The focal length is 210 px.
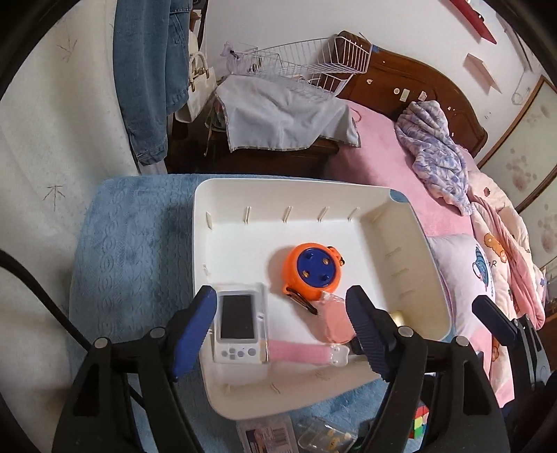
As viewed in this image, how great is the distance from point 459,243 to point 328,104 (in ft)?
2.19

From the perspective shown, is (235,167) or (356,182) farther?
(235,167)

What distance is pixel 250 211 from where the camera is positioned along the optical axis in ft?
0.95

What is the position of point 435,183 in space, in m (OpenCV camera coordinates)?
(0.674, -0.212, 0.723)

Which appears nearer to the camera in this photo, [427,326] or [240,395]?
[240,395]

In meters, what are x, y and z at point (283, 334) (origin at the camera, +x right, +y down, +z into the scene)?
(0.006, 0.126, 0.245)

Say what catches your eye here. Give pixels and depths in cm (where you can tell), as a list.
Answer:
- clear box (327, 436)
- white bin (421, 244): 27.2 cm
- pink brush (303, 352): 21.7 cm
- small labelled box (268, 434)
- blue mat (132, 251): 24.4 cm

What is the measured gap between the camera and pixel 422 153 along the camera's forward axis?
0.75 meters

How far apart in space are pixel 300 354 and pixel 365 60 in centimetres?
97.8

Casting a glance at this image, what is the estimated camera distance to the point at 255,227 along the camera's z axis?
0.31 meters

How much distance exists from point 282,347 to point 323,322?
0.06m

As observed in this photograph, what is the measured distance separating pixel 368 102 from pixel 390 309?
3.575ft

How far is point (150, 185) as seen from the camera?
0.30m

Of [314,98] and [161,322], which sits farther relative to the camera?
[314,98]

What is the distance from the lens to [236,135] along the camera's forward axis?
64.3cm

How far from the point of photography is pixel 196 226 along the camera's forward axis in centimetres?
20.1

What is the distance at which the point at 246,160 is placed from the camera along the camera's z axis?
783 mm

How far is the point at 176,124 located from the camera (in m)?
0.84
